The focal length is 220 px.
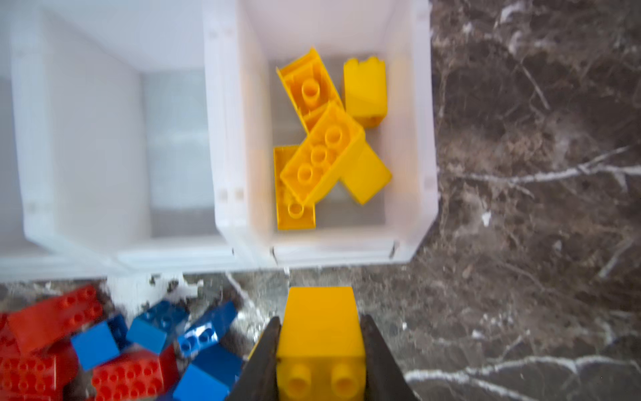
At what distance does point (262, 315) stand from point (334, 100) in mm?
191

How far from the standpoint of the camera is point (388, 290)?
0.694 ft

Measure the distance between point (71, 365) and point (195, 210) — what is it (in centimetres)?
18.7

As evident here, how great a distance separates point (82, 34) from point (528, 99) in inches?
14.47

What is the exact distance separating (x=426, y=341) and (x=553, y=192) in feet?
0.564

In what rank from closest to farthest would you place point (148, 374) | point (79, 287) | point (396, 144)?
point (396, 144) → point (148, 374) → point (79, 287)

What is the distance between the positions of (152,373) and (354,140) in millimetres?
255

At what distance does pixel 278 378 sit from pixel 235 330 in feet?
0.568

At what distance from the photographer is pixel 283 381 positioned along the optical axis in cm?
7.2

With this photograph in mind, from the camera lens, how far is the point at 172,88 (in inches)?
8.25

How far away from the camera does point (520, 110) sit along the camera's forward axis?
0.203m

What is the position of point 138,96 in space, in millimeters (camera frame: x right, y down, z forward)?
(-168, -91, 210)

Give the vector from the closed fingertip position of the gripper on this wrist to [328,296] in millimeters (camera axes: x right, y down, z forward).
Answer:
(4, -8, 12)

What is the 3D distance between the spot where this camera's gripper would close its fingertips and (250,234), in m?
0.071

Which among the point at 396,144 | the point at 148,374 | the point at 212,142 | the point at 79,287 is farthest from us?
the point at 79,287

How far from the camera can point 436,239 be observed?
8.22 inches

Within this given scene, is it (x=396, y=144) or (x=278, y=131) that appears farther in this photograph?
(x=278, y=131)

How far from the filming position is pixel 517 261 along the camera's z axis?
0.207 metres

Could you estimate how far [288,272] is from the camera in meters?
0.215

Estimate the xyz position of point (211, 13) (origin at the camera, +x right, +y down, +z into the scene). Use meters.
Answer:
(-0.062, -0.101, 0.130)

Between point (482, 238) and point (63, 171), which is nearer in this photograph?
point (63, 171)

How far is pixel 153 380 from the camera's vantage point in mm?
201

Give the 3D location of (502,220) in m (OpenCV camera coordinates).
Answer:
(0.170, 0.017, 0.206)

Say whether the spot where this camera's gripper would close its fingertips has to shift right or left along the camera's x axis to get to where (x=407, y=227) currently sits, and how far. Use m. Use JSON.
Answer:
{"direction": "right", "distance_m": 0.061}

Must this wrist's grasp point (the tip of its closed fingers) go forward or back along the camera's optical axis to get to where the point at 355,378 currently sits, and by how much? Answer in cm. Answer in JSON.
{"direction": "back", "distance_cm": 2.5}

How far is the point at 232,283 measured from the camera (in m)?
0.217
